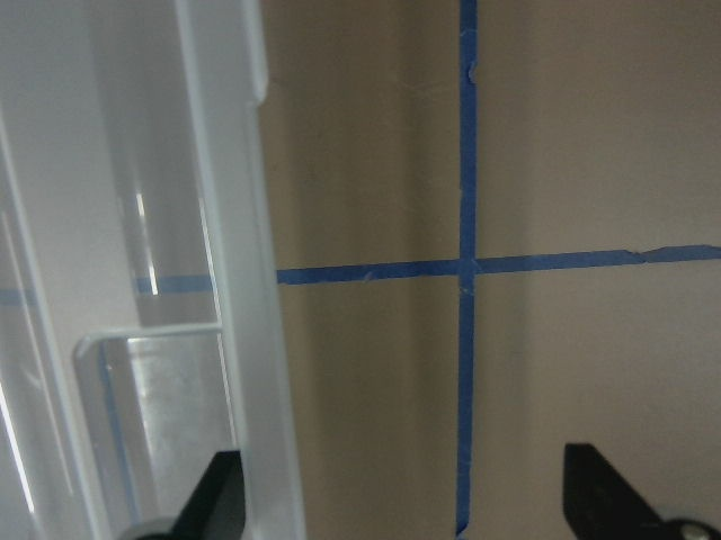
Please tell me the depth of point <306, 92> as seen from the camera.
297 millimetres
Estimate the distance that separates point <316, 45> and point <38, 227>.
192 millimetres
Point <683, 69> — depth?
308 millimetres
